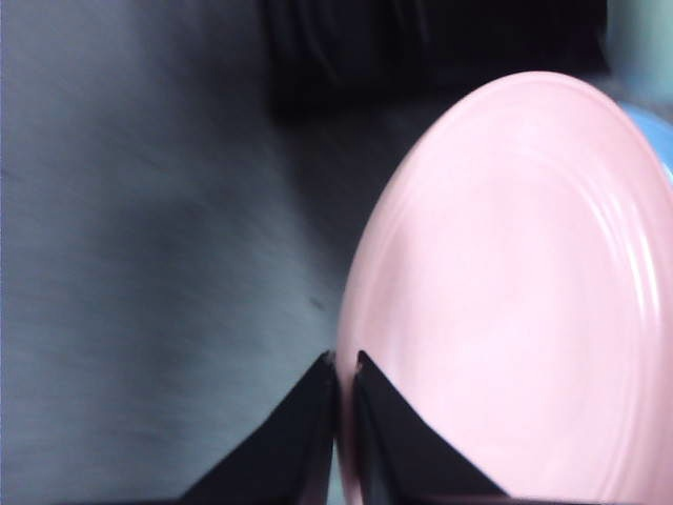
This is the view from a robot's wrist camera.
When you look at this photo, can you tell me which of the two, the spot at (x=552, y=478) or the spot at (x=455, y=145), is positioned farther away from the camera that took it?
a) the spot at (x=455, y=145)
b) the spot at (x=552, y=478)
=> b)
If I'm looking through this camera, how far away is the spot at (x=571, y=100)?
a) 30 cm
b) 18 cm
c) 80 cm
d) 49 cm
=> b)
Is the spot at (x=449, y=335) in front of the spot at (x=556, y=485), as seen from the camera?
a) No
b) Yes
=> b)
Which one is less deep in the scene, the spot at (x=43, y=166) or the spot at (x=484, y=141)?
a) the spot at (x=484, y=141)
b) the spot at (x=43, y=166)
=> a)
need distance the spot at (x=484, y=141) to the spot at (x=43, y=166)
a) 11 cm
b) 5 cm
c) 23 cm
=> c)
